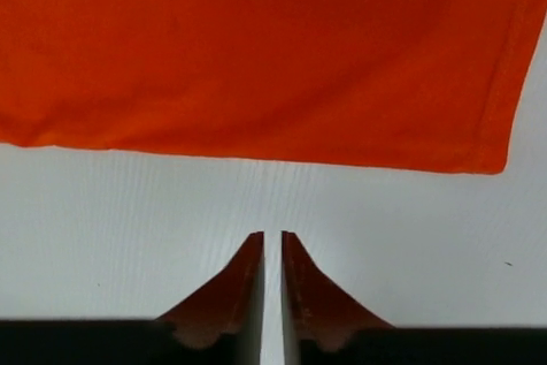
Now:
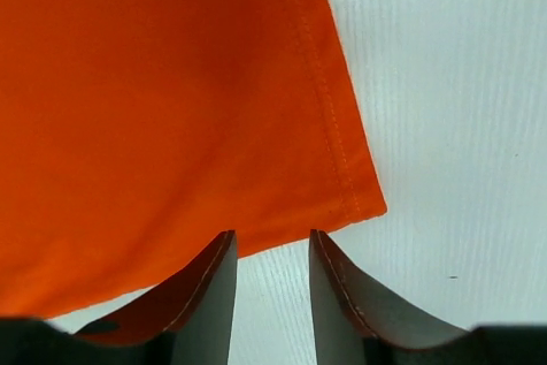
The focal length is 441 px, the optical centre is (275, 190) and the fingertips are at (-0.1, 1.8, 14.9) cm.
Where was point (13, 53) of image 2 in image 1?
out of view
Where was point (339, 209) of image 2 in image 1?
[464, 154]
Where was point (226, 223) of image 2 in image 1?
[361, 129]
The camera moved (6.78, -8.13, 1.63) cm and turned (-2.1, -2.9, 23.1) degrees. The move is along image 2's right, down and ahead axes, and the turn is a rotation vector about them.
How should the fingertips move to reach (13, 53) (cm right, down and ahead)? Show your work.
Same point in image 1: out of view, so can't triangulate
Estimated depth ≈ 17.5 cm
Right of the camera ≈ -10.6 cm
Down from the camera ≈ -5.5 cm
Offset = (right, down, depth) - fingertips = (-10.6, -5.5, 17.5) - (-0.1, 1.8, 14.9) = (-10.5, -7.3, 2.6) cm
Would closing now pinch that exact spot? no
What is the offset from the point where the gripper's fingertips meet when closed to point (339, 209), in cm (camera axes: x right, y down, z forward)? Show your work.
Same point in image 1: (464, 154)
Lens distortion: small
Corrected for the turn = (464, 154) rotated by (2.1, 2.9, -23.1) degrees = (458, 59)
Parallax in y = 59 - 209 = -150 px
Pixels from centre = 59 - 190 = -131 px
Depth = (focal length * move down - pixels from centre * move ahead) / parallax = (441 * (-8.13) - (-131) * 1.63) / (-150) = (-3585.33 - (-213.53)) / (-150) = -3371.8 / (-150) = 22.5 cm
Right of the camera = (x - centre x) * depth / focal length = (339 - 275) * 22.5 / 441 = 3.3 cm
Down from the camera = (y - centre y) * depth / focal length = (209 - 190) * 22.5 / 441 = 1.0 cm
Offset = (right, down, depth) - fingertips = (3.3, 1.0, 22.5) - (-0.1, 1.8, 14.9) = (3.4, -0.8, 7.6) cm
Would closing now pinch that exact spot? no
